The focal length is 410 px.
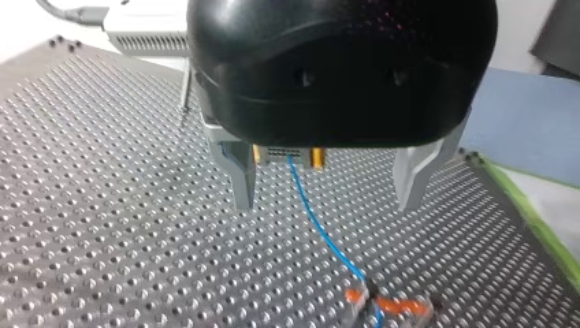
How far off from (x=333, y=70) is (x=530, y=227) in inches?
26.32

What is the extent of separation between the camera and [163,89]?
0.672 meters

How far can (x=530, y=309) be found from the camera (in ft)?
1.520

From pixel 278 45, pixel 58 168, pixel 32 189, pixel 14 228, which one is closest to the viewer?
pixel 278 45

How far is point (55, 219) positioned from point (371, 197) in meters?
0.376

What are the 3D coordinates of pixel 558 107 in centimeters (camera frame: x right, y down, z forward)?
(69.4, -18.3, 109.5)

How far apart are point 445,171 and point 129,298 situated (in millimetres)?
569

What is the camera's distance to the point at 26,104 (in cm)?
51.4

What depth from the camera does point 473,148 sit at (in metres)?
0.937

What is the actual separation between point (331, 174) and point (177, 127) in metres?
0.227

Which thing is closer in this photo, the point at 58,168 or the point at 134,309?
the point at 134,309

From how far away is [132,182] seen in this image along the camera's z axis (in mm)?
447

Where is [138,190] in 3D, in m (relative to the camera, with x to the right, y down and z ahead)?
(-0.164, 0.015, 0.438)

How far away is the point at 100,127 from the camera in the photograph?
1.710ft

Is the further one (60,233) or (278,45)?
(60,233)

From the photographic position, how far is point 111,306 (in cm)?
31.6

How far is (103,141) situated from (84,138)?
2.1 centimetres

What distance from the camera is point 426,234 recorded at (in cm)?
53.2

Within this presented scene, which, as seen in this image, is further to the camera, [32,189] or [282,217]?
[282,217]

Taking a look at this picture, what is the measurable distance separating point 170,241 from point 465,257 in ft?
1.156

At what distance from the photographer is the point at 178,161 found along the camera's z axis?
508 mm

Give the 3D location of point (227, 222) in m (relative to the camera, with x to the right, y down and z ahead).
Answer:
(-0.071, 0.048, 0.438)

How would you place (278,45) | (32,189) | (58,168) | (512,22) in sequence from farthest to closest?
(512,22) → (58,168) → (32,189) → (278,45)
